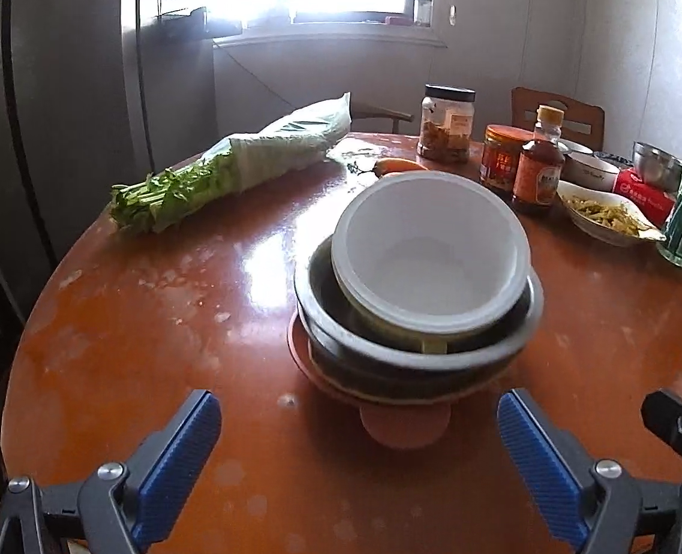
**Question:** Find the distance between the round reddish-brown bench at x=138, y=351 and the camera.
A: 166.1 cm B: 46.6 cm C: 24.7 cm D: 88.0 cm
**Answer:** C

**Question:** Verify: the white bowl at x=429, y=255 has smaller depth from the camera than the grey metal bowl at x=421, y=362.
A: No B: Yes
**Answer:** A

**Question:** Pick the farther one: pixel x=607, y=484 or pixel x=309, y=102.
A: pixel x=309, y=102 B: pixel x=607, y=484
**Answer:** A

